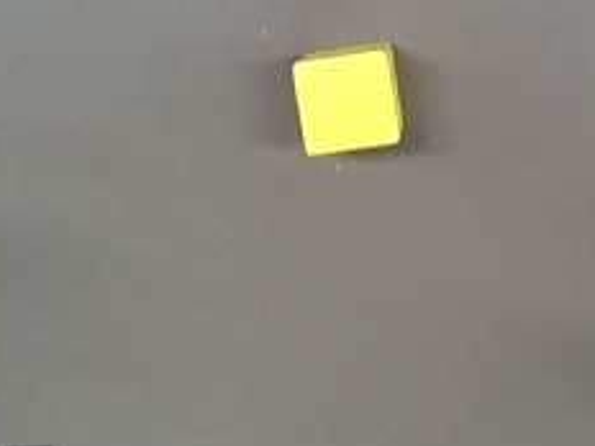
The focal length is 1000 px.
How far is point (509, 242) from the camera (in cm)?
57.1
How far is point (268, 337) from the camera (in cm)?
58.4
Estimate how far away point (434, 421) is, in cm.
59.1
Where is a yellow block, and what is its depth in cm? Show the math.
Position in the image: (347, 88)
Endpoints: (299, 105), (399, 92)
Apparent span = sqrt((399 - 299)**2 + (105 - 92)**2) = 101 px
Physical span ~ 5.1 cm
Depth = focal length * physical span / apparent span = 1000 * 5.1 / 101 = 50.5 cm
